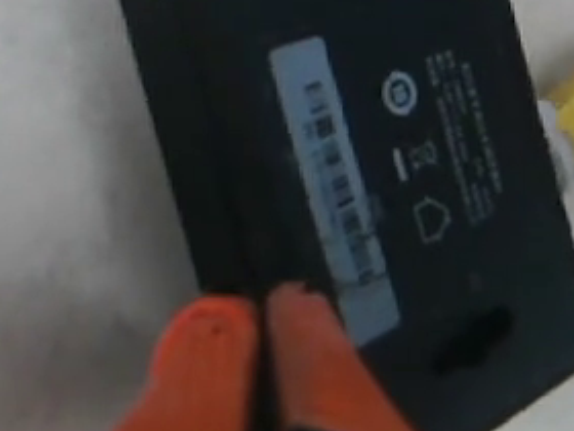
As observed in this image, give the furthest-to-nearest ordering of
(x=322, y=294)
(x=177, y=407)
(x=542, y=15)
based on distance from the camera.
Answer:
(x=542, y=15)
(x=322, y=294)
(x=177, y=407)

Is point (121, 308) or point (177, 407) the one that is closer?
point (177, 407)

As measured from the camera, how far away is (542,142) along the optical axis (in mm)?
138

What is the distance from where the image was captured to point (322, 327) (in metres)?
0.106

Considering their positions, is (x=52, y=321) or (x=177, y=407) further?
(x=52, y=321)

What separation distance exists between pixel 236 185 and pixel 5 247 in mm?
31

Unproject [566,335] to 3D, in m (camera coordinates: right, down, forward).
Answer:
(0.038, 0.016, 0.141)

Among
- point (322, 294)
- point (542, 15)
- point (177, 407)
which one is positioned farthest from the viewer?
point (542, 15)

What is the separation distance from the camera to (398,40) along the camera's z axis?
0.121 m

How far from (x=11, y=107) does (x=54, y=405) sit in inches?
1.44

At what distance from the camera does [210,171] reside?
4.60 inches

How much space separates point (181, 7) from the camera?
0.362ft

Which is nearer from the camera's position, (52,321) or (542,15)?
(52,321)

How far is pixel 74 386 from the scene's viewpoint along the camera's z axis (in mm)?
128

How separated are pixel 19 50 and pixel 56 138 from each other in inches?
0.47

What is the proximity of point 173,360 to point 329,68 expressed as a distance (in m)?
0.039

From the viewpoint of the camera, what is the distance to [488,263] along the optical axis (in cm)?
13.1

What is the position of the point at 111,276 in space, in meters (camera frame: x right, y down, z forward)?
(-0.023, 0.008, 0.131)

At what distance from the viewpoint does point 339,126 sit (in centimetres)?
11.6

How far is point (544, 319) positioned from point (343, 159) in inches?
1.57

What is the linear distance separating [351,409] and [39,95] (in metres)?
0.059

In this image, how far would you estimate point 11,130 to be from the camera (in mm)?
123

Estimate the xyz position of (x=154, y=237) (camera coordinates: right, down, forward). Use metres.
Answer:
(-0.018, 0.003, 0.134)
